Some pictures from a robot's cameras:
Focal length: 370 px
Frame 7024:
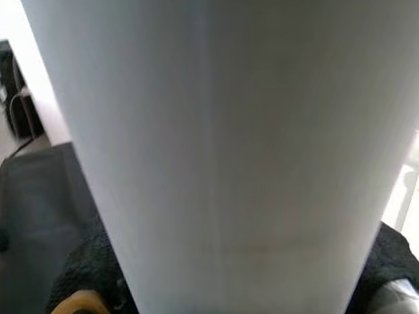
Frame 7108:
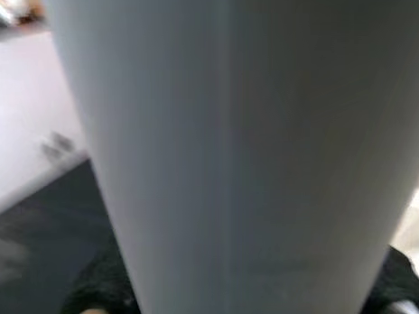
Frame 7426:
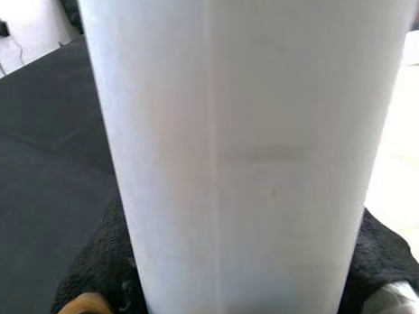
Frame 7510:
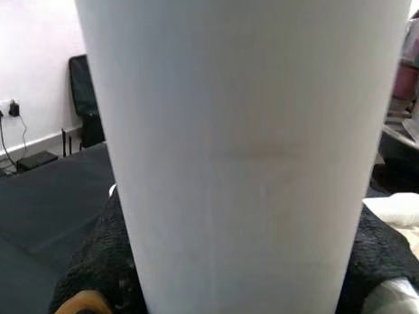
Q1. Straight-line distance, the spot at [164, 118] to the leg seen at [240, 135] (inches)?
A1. 0.4 inches

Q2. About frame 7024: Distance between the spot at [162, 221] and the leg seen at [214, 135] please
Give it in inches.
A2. 0.7 inches

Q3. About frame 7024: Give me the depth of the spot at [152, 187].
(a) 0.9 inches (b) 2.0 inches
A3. b

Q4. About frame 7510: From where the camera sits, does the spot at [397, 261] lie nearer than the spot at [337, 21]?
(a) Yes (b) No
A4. b

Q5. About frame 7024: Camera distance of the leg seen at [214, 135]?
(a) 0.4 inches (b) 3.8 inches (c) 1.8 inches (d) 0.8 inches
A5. c

